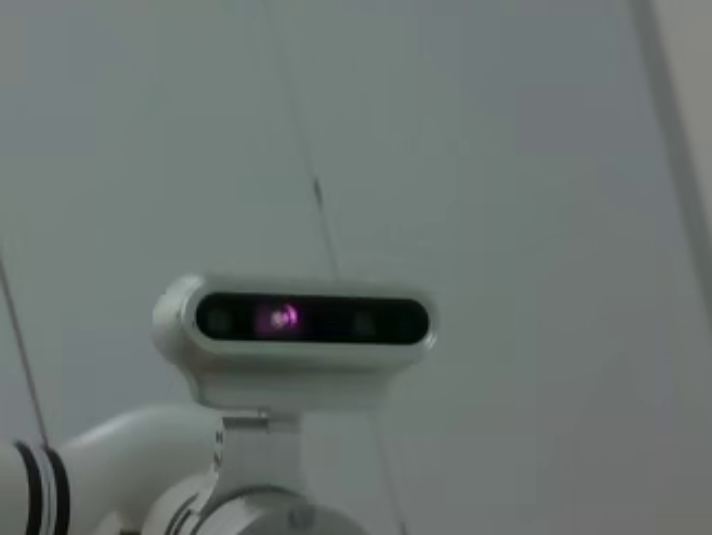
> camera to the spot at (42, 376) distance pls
About 1.40 m
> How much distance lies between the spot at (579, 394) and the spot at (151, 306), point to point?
About 0.46 m
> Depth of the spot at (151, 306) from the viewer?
About 1.40 m
